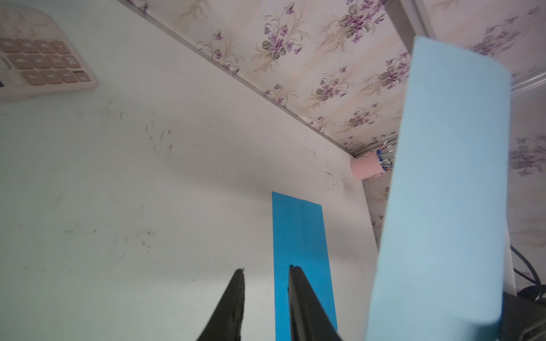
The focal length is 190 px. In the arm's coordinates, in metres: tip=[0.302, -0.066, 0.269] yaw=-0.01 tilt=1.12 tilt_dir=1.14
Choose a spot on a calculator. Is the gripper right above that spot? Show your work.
Calculator: at (44, 66)
Spot straight below the gripper: (148, 277)
Gap right in the picture ≈ -0.192 m
Gap up in the picture ≈ 0.234 m
Picture right, in the arm's axes = (cos(yaw), sin(yaw)) = (cos(-0.01), sin(-0.01)) = (1.000, -0.010)
Picture up, in the arm's axes = (-sin(yaw), cos(yaw)) = (0.010, 1.000)
Move = gap right × picture right + gap up × picture up = -0.192 × (1.000, -0.010) + 0.234 × (0.010, 1.000) = (-0.190, 0.236) m
New position = tip + move = (0.302, -0.066) + (-0.190, 0.236) = (0.112, 0.170) m
Length of the move = √((-0.190)² + 0.236²) = 0.303 m
Lined up (within 0.02 m)? 0.303 ≥ 0.02, so no
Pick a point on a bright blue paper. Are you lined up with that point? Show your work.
Bright blue paper: at (300, 249)
Spot straight below the gripper: (148, 277)
Gap right in the picture ≈ 0.324 m
Gap up in the picture ≈ 0.059 m
Picture right, in the arm's axes = (cos(yaw), sin(yaw)) = (cos(-0.01), sin(-0.01)) = (1.000, -0.010)
Picture up, in the arm's axes = (-sin(yaw), cos(yaw)) = (0.010, 1.000)
Move = gap right × picture right + gap up × picture up = 0.324 × (1.000, -0.010) + 0.059 × (0.010, 1.000) = (0.325, 0.056) m
New position = tip + move = (0.302, -0.066) + (0.325, 0.056) = (0.627, -0.010) m
Length of the move = √(0.325² + 0.056²) = 0.330 m
Lined up (within 0.02 m)? 0.330 ≥ 0.02, so no
